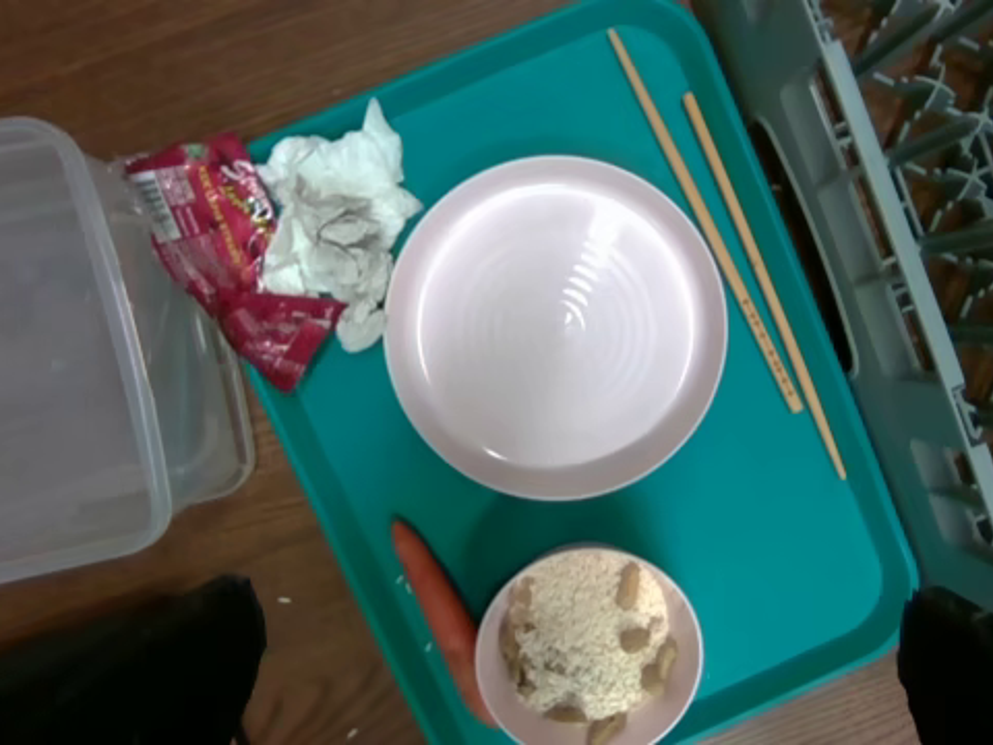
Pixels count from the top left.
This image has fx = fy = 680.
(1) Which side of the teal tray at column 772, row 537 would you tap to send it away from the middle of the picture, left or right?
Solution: left
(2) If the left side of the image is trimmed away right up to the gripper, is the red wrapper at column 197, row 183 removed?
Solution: yes
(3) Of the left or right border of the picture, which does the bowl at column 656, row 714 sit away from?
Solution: left
